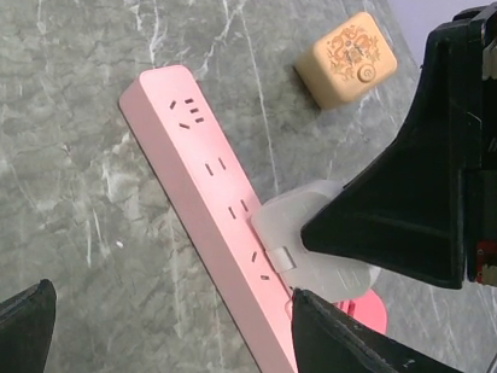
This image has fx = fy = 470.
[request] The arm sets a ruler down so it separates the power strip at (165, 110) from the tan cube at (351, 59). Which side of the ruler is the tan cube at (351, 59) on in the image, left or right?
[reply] Right.
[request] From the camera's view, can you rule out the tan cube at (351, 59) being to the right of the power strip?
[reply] No.
